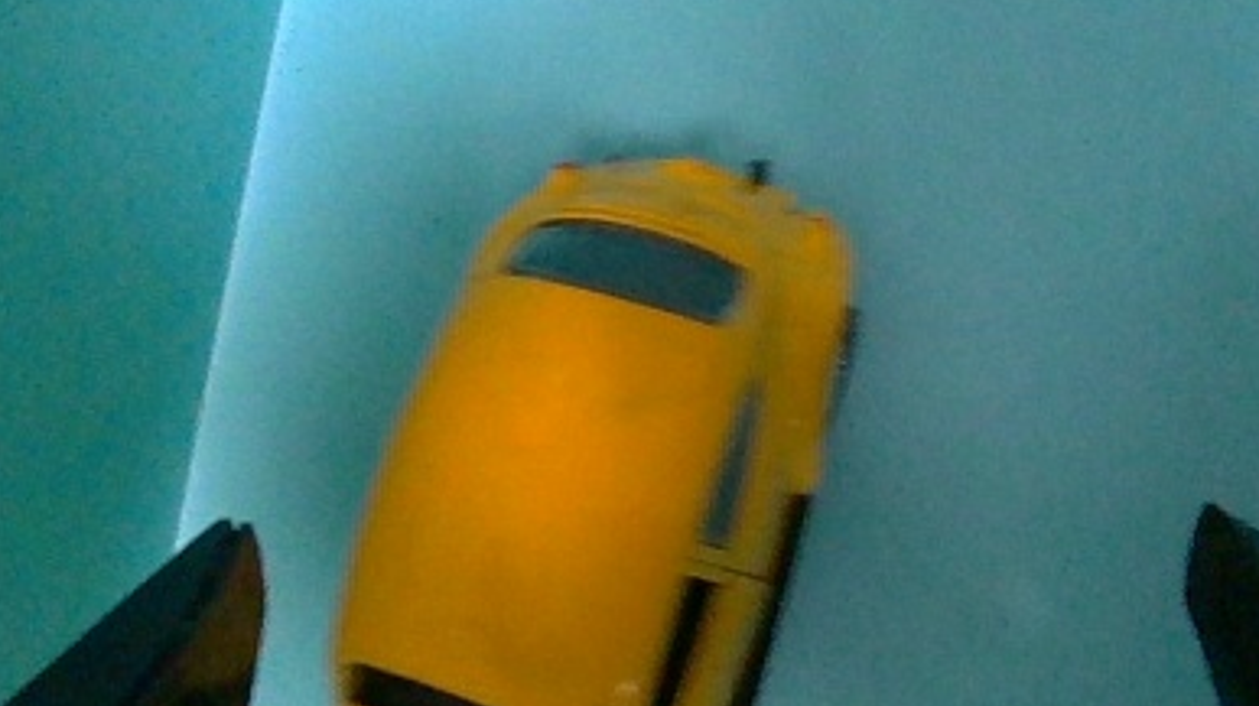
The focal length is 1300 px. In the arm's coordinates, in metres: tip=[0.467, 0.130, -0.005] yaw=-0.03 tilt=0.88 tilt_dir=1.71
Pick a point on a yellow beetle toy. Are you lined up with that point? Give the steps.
Yellow beetle toy: at (574, 613)
Where the gripper would land if lowered vertically: (727, 567)
Offset right in the picture: about -0.014 m
Offset up in the picture: about -0.004 m
Picture right, in the arm's axes = (cos(yaw), sin(yaw)) = (cos(-0.03), sin(-0.03)) = (1.000, -0.030)
Picture up, in the arm's axes = (-sin(yaw), cos(yaw)) = (0.030, 1.000)
Move = offset right * picture right + offset up * picture up = -0.014 * (1.000, -0.030) + (-0.004) * (0.030, 1.000) = (-0.014, -0.004) m
New position = tip + move = (0.467, 0.130) + (-0.014, -0.004) = (0.453, 0.126) m
Distance to move = sqrt((-0.014)^2 + (-0.004)^2) = 0.015 m
Lined up (within 0.02 m)? 0.015 < 0.02, so yes
